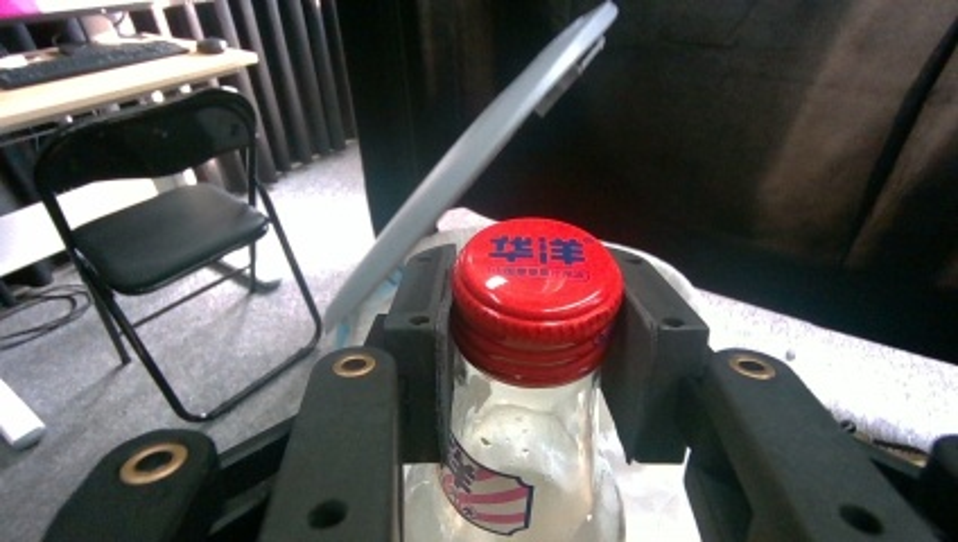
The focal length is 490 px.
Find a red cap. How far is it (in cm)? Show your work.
Position in the image: (536, 276)
Opposite edges: (455, 302), (620, 302)
Apparent span = 620 − 455 = 165 px
Actual span ≈ 2.9 cm
Depth = focal length × actual span ÷ apparent span = 490 × 2.9 ÷ 165 = 8.6 cm
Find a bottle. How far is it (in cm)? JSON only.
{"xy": [520, 486], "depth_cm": 9.4}
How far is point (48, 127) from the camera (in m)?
1.07
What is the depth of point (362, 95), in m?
1.37
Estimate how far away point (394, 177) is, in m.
1.53
